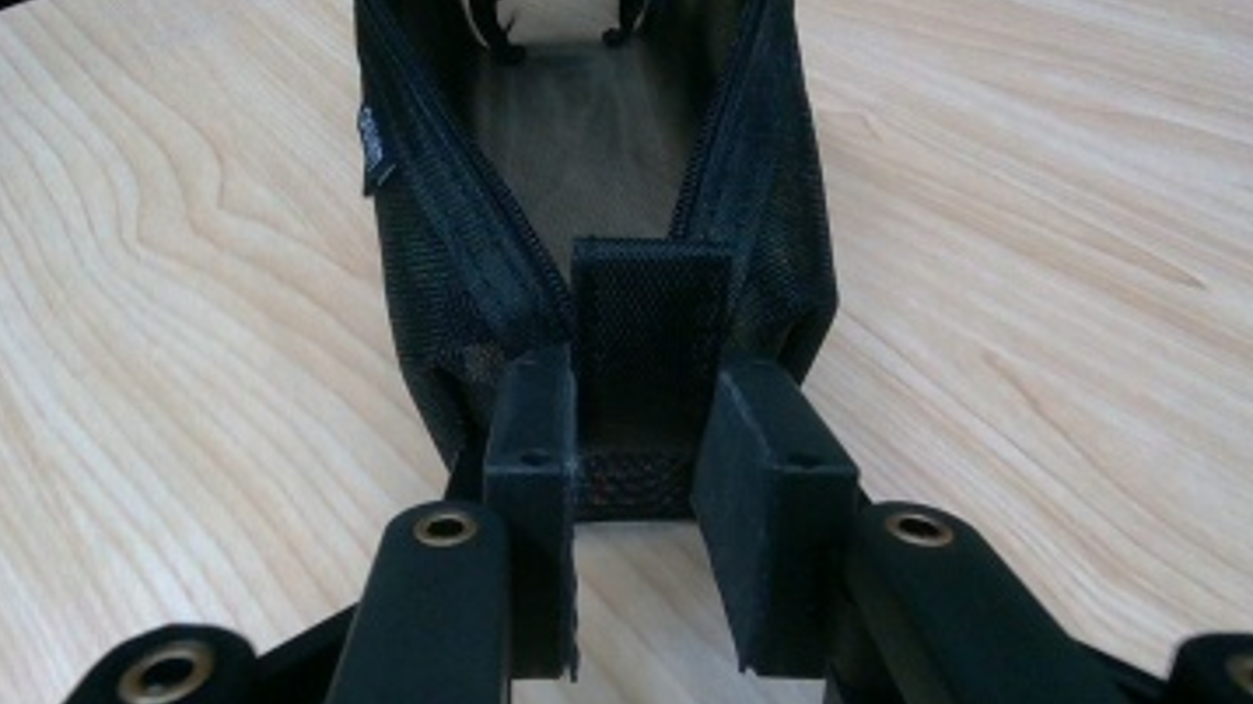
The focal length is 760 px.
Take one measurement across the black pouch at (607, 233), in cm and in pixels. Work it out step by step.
Physical size ≈ 6.6 cm
Edges: (381, 244), (825, 223)
Size in the image = √((825 − 381)² + (244 − 223)²) = 444 px
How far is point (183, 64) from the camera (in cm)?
28.8
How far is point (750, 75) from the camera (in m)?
0.120
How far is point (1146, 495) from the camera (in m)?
0.155
